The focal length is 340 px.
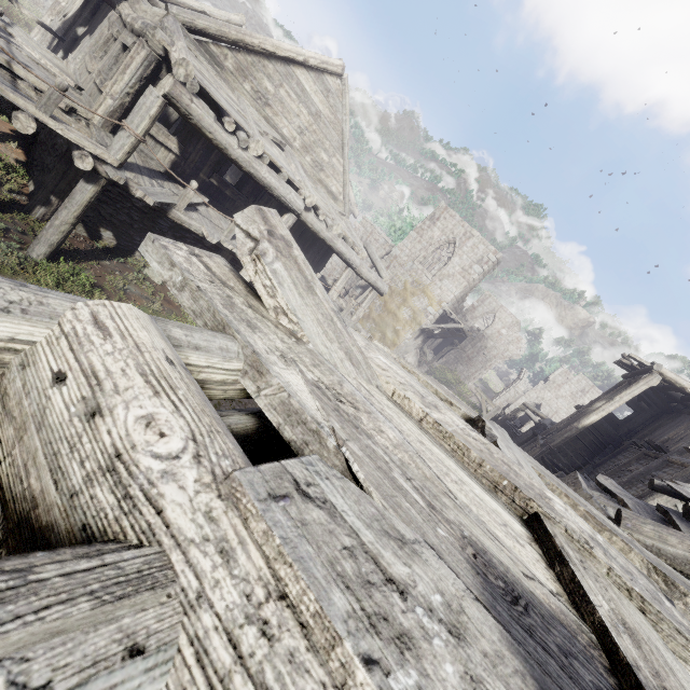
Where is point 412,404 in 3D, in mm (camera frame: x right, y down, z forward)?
(410, 364, 2100)

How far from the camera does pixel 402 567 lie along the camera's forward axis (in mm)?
776

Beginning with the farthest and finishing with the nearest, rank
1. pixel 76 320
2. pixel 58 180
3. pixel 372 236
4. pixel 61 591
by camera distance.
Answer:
pixel 372 236, pixel 58 180, pixel 76 320, pixel 61 591

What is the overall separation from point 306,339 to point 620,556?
202cm

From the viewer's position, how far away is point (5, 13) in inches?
797

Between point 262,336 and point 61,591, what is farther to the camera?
point 262,336

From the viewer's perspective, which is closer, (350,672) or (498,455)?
(350,672)

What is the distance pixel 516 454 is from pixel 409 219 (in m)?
33.2

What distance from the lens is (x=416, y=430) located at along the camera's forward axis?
6.20 ft

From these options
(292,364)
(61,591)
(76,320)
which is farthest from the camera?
(292,364)

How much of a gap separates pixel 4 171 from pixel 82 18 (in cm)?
772

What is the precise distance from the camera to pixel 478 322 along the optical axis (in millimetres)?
57906

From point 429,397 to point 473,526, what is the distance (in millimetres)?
1183

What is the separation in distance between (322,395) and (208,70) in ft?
36.3

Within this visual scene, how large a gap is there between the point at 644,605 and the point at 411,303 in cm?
2487

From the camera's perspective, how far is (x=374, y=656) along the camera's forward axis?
0.54m

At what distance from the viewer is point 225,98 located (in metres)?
8.83

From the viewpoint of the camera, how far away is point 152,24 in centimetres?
827

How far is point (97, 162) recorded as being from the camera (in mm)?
7293

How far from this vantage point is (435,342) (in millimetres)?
46750

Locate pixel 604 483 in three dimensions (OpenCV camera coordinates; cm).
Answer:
(509, 272, 677)

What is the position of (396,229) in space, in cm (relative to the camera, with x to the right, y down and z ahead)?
(492, -1113, 3312)
